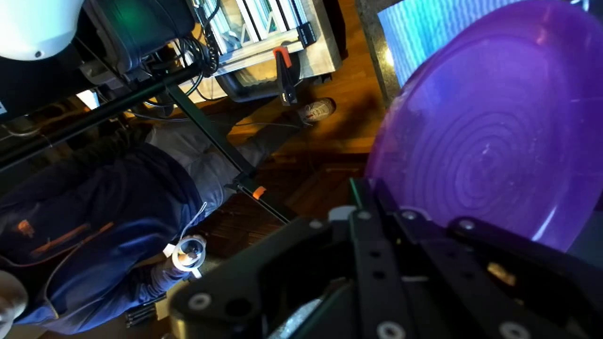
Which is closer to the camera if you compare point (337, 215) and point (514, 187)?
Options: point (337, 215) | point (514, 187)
point (337, 215)
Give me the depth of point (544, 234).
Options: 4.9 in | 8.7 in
8.7 in
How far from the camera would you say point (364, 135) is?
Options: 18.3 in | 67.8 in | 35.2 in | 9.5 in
67.8 in
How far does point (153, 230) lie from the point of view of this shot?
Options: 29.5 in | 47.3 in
47.3 in
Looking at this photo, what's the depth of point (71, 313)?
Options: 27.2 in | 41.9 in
41.9 in
